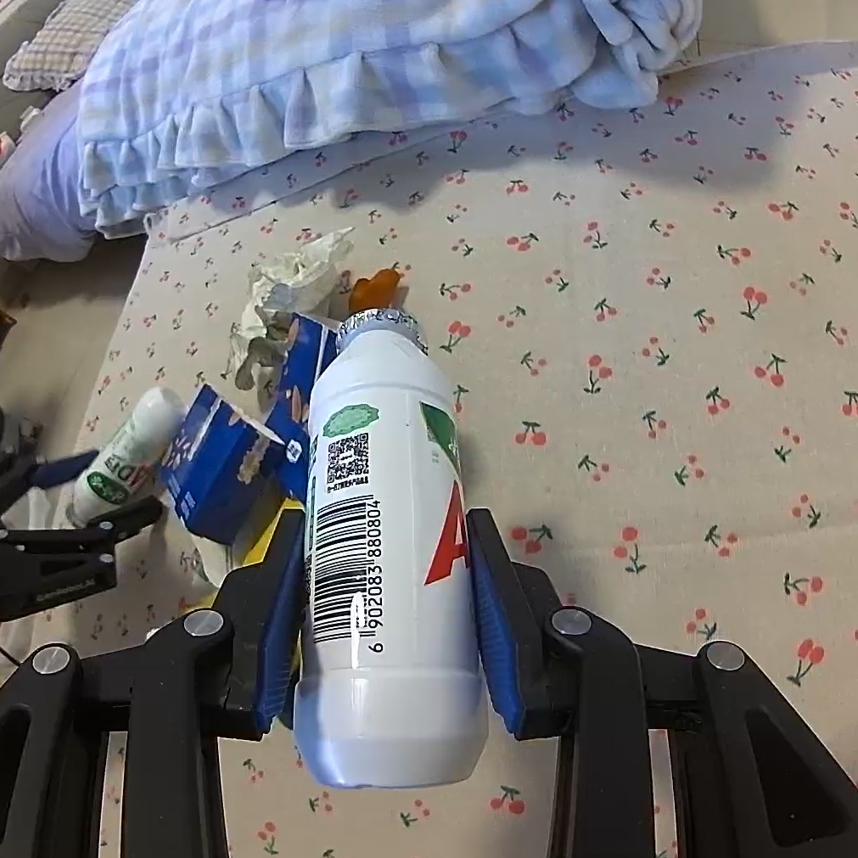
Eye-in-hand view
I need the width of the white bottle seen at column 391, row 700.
3.2 cm
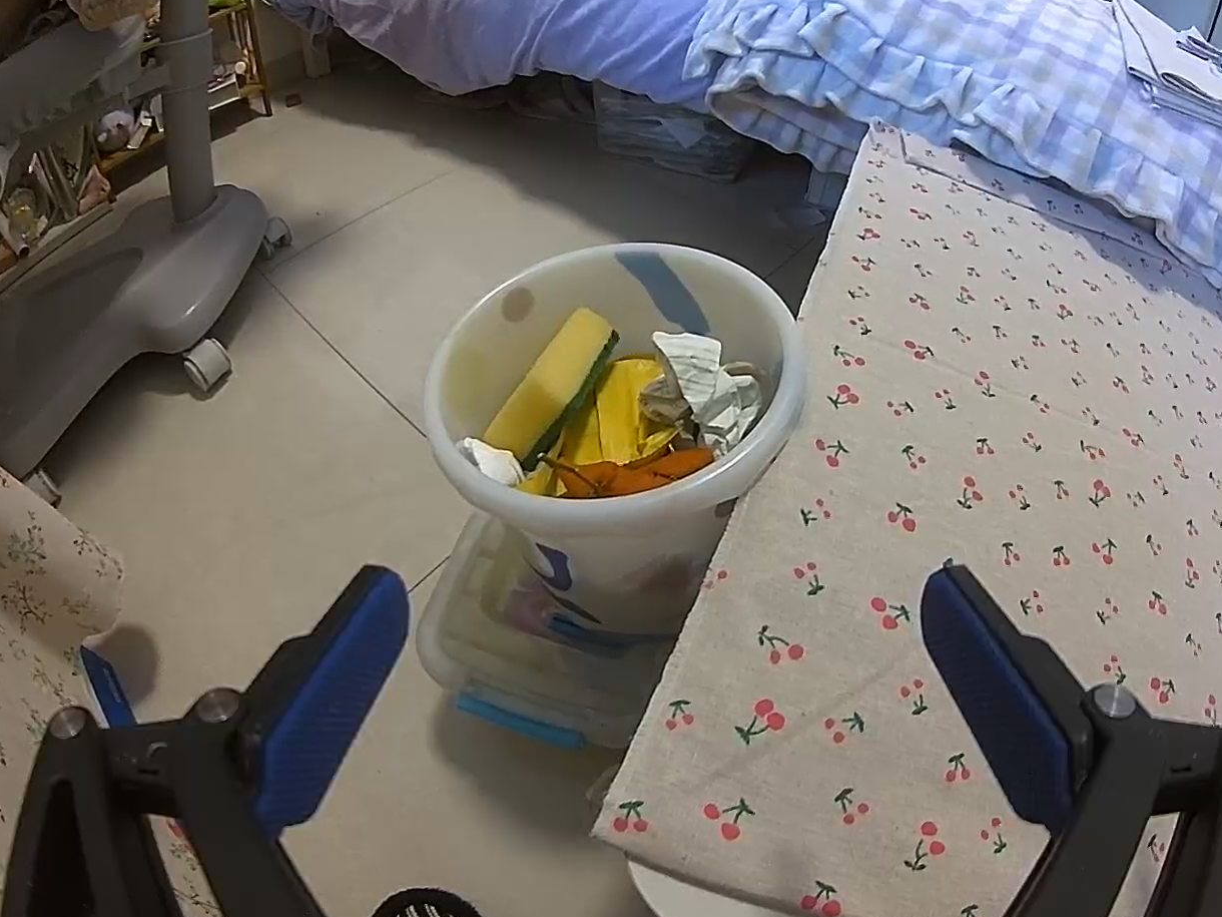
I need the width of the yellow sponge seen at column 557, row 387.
3.2 cm
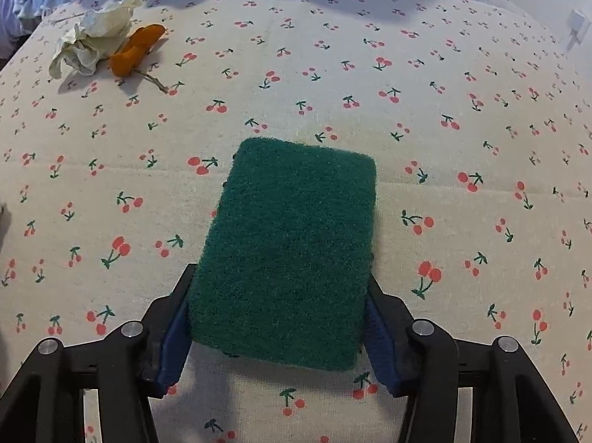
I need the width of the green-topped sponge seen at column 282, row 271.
5.8 cm
